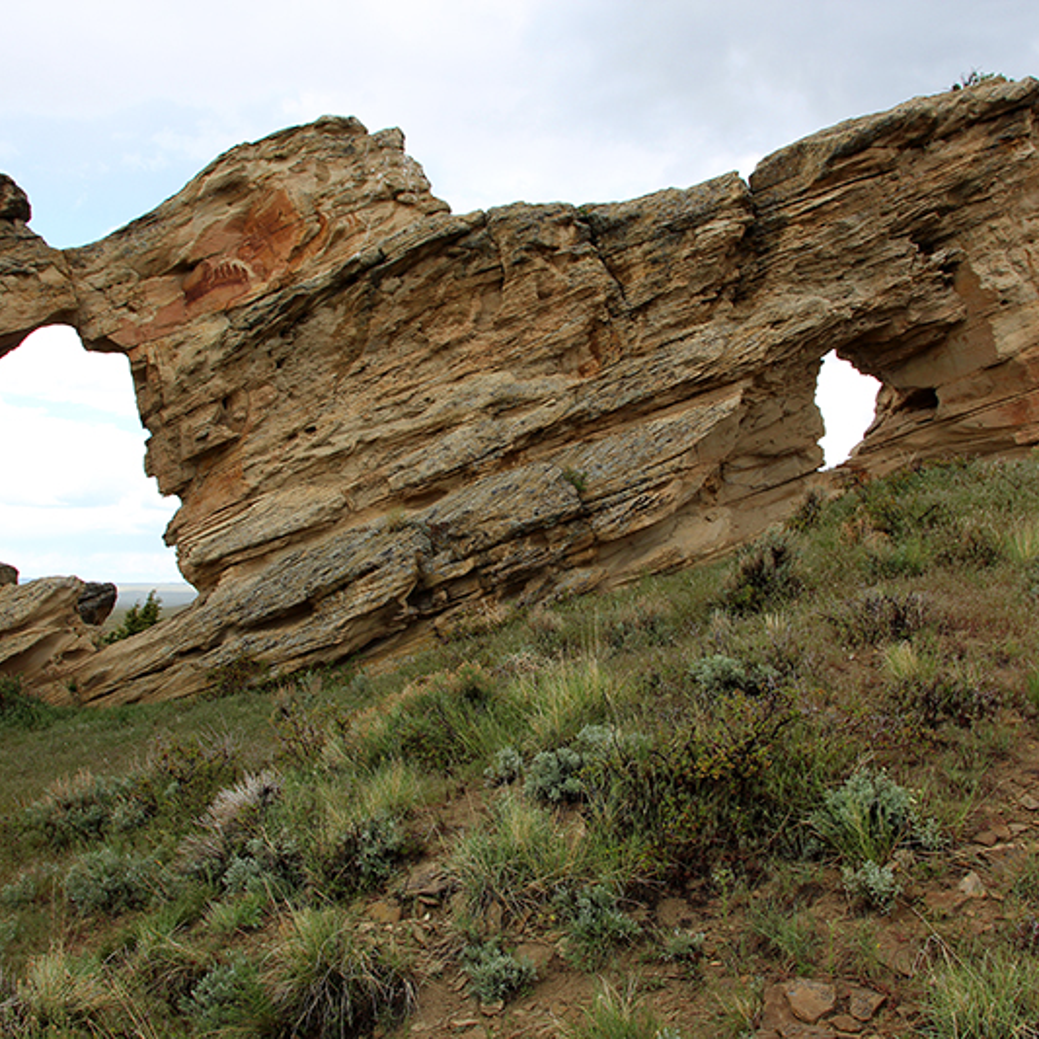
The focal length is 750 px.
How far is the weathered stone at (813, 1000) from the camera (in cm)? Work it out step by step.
Edge pixels: (784, 995), (836, 995)
True span ~ 23.9 cm
Apparent span = 836 - 784 = 52 px
Depth = focal length * true span / apparent span = 750 * 23.9 / 52 = 344.7 cm
